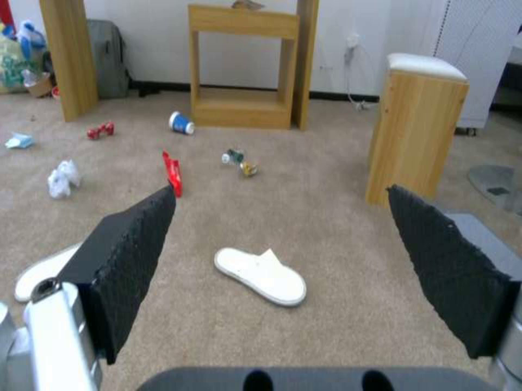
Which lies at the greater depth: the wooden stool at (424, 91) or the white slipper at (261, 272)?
The wooden stool

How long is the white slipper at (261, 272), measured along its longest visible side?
25.1 cm

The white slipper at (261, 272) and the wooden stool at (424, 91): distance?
70.3 cm

